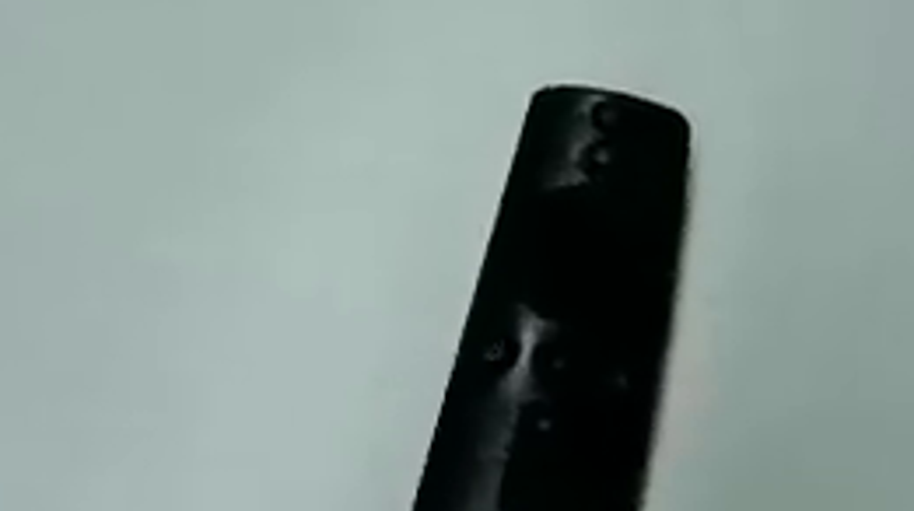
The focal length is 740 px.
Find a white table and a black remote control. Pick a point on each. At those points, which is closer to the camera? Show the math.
White table: pixel (89, 99), depth ~ 18.9 cm
Black remote control: pixel (520, 453), depth ~ 13.1 cm
Comparison: 13.1 < 18.9
Closer to the camera: black remote control
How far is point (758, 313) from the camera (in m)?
0.159
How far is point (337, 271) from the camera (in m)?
0.164
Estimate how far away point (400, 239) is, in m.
0.168
